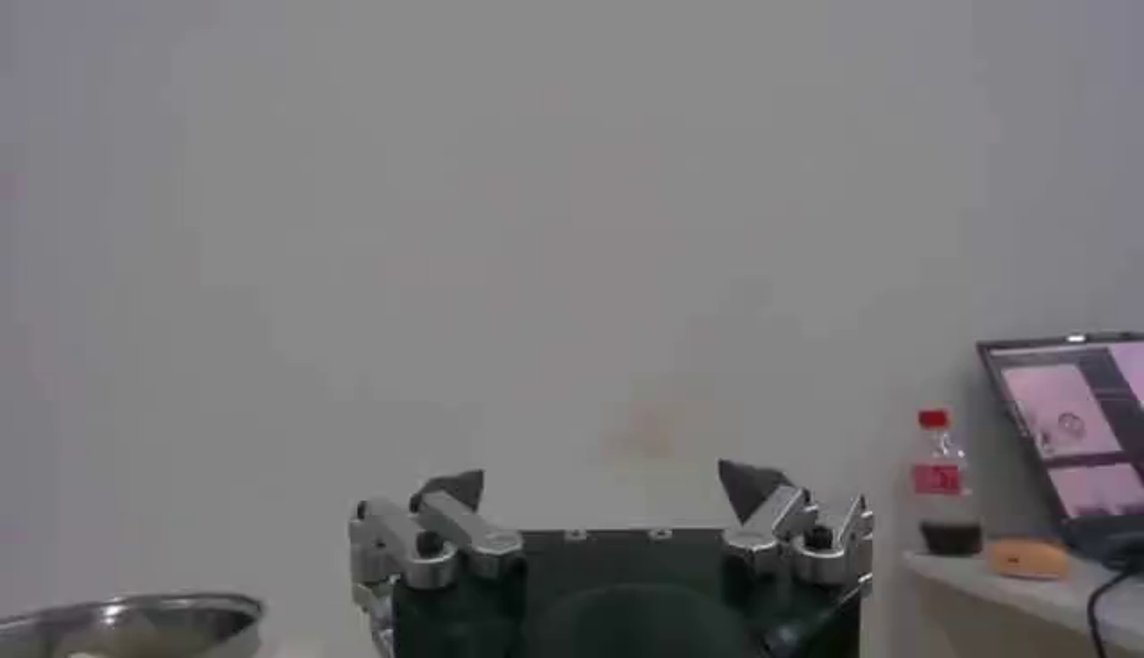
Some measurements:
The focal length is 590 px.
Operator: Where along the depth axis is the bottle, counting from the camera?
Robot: 0.692 meters
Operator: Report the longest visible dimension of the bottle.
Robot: 0.170 meters
